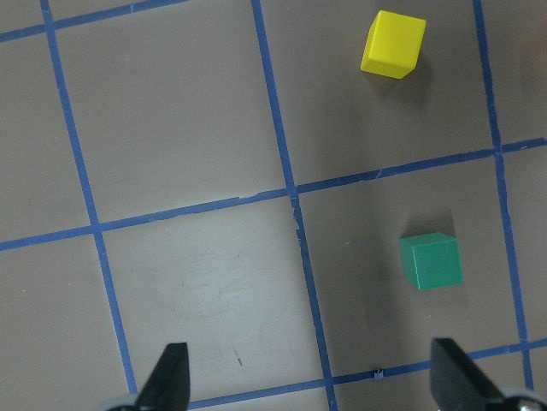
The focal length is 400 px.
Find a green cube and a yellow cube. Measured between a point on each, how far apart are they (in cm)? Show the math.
Green cube: at (432, 263), depth: about 42.3 cm
Yellow cube: at (396, 34), depth: about 39.8 cm
Difference in the image plane: about 23.7 cm
Depth difference = 42.3 - 39.8 = 2.5 cm
Distance = sqrt(difference in the image plane^2 + depth difference^2) = sqrt(23.7^2 + 2.5^2) = 23.8 cm
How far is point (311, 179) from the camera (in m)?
0.47
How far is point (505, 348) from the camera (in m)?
0.48
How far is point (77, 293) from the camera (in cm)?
48.3
